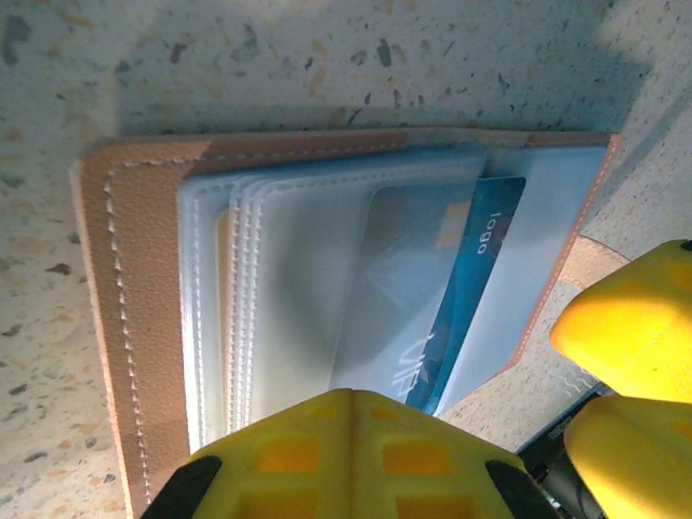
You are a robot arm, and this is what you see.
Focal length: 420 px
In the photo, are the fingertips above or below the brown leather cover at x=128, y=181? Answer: below
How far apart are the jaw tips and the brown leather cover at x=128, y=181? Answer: ~0.065 m
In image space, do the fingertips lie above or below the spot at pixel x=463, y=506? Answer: above
